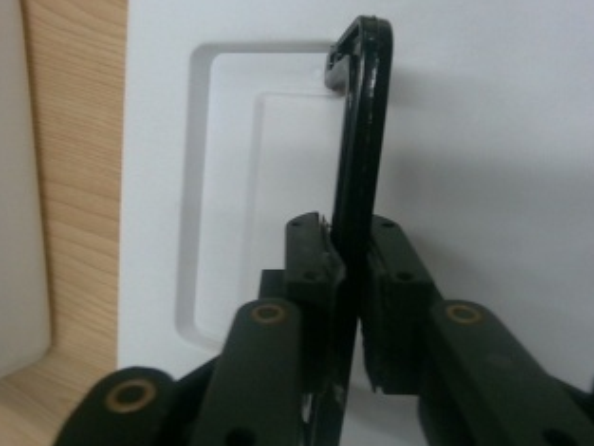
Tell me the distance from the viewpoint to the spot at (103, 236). 21.6 cm.
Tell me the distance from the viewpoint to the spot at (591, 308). 11.2 cm.
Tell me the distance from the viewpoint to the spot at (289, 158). 13.9 cm.
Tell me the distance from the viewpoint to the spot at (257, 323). 6.9 cm.
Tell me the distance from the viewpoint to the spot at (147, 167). 15.9 cm.
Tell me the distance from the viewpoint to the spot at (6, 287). 21.3 cm.
